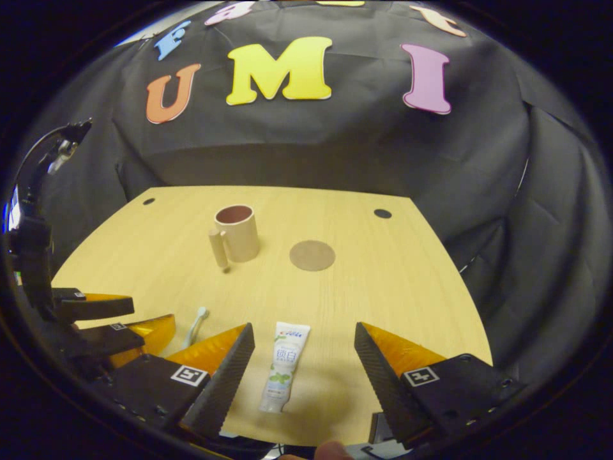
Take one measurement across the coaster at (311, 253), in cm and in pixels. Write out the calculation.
Physical size ~ 9.3 cm
Opposite edges: (290, 255), (334, 255)
Size in pixels = 334 - 290 = 44 px
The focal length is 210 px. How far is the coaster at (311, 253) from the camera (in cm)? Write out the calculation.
Distance from the camera = focal length * physical size / size in pixels = 210 * 9.3 / 44 = 44.4 cm
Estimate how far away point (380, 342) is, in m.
0.108
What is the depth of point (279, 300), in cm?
32.5
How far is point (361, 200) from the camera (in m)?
0.663
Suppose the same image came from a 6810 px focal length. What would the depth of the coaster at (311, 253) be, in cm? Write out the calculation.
Distance from the camera = focal length * physical size / size in pixels = 6810 * 9.3 / 44 = 1439.4 cm
